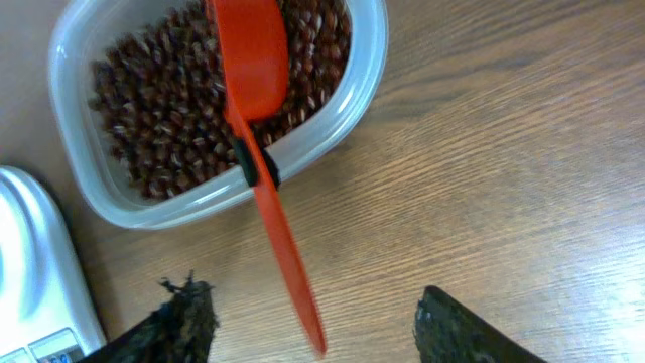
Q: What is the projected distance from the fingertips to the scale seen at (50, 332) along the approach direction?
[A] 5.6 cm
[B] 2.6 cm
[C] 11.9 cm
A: C
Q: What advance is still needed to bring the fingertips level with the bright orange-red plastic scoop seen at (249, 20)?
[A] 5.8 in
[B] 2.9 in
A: B
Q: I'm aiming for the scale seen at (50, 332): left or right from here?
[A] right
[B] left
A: B
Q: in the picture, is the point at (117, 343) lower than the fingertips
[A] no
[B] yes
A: B
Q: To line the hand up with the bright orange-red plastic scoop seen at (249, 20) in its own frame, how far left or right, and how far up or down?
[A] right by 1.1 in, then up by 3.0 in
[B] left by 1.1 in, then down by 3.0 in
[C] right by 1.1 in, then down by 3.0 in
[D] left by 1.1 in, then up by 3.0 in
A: D
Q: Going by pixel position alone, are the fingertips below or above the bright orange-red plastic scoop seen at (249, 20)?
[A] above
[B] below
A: B
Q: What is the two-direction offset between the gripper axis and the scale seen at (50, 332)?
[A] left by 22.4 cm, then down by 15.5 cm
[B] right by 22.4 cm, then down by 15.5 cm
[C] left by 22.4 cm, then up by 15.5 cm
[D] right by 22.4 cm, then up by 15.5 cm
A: A
